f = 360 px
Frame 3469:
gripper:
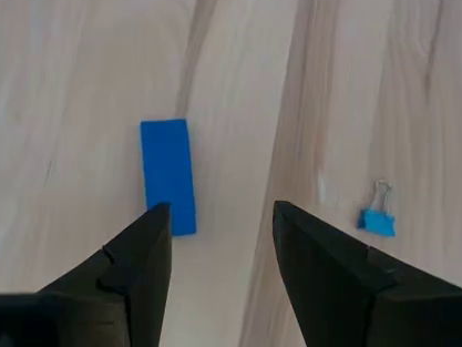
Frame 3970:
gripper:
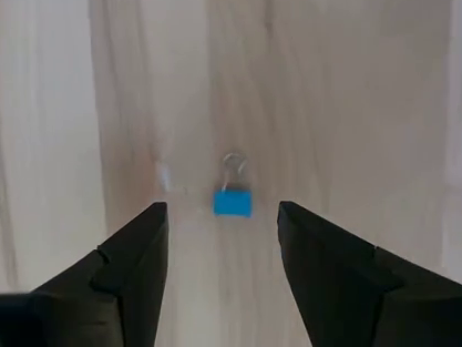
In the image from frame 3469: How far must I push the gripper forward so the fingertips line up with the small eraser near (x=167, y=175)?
about 44 millimeters
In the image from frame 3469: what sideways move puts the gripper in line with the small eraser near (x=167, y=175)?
18 millimeters left
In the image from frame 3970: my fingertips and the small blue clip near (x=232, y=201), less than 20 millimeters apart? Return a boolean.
false
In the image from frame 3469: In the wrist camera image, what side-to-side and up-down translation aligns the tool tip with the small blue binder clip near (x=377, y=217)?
78 millimeters right, then 30 millimeters down
